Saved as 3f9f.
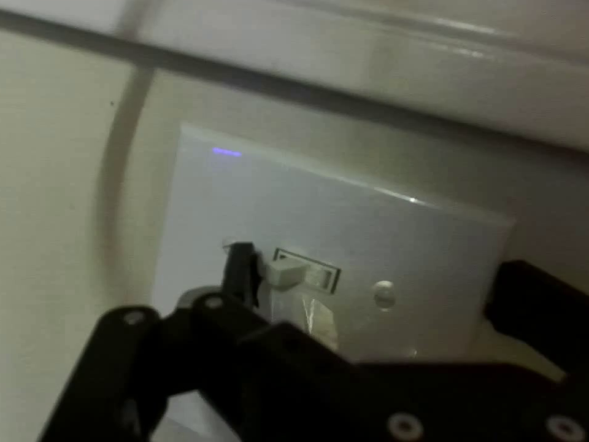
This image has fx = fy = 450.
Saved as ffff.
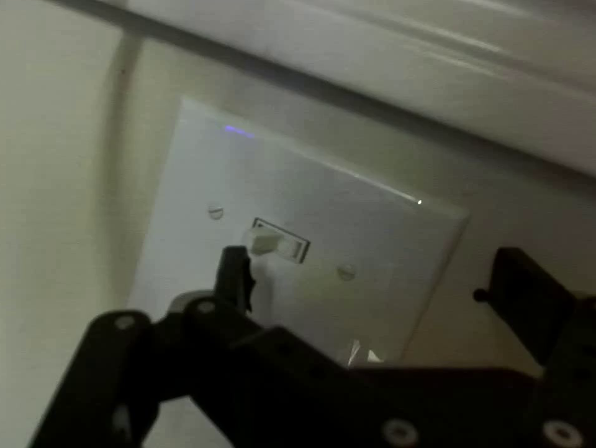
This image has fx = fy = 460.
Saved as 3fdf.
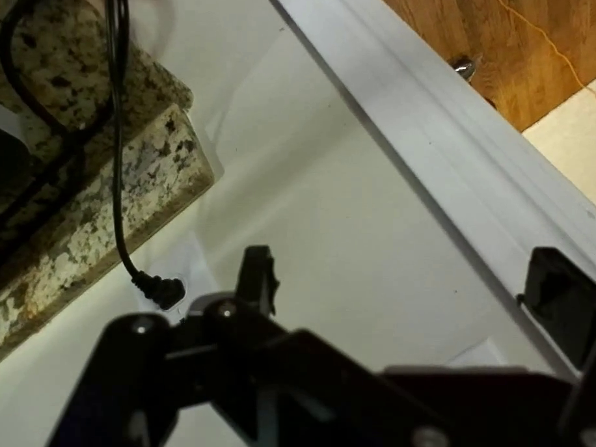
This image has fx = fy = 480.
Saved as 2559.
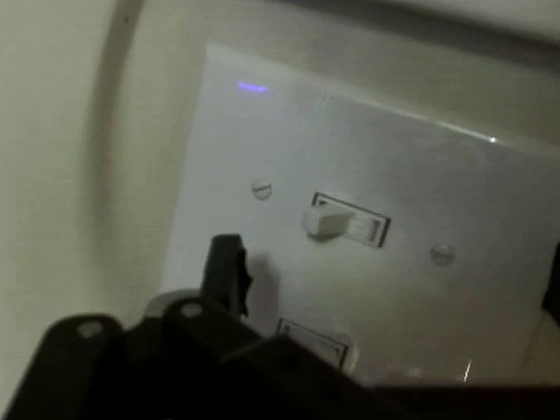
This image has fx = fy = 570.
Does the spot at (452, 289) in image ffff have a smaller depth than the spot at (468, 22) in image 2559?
no

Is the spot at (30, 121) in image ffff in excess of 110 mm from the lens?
yes

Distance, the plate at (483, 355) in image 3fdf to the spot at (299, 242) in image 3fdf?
153 mm

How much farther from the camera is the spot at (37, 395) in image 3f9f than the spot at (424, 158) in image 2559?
55 mm

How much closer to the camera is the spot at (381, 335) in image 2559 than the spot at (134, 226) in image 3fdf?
254 mm

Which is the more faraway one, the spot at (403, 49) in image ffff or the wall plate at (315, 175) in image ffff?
the wall plate at (315, 175) in image ffff

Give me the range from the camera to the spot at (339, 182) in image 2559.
175 mm

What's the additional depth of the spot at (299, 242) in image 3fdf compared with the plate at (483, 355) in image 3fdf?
91 mm

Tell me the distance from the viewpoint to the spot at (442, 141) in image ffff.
161 mm

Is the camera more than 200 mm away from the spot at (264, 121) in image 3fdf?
yes

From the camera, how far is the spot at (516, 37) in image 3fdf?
2059 mm

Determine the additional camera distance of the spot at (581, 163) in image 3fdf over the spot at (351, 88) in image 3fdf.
2879 mm

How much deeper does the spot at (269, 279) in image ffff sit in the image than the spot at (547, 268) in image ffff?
33 mm

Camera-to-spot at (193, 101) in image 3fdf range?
491 mm

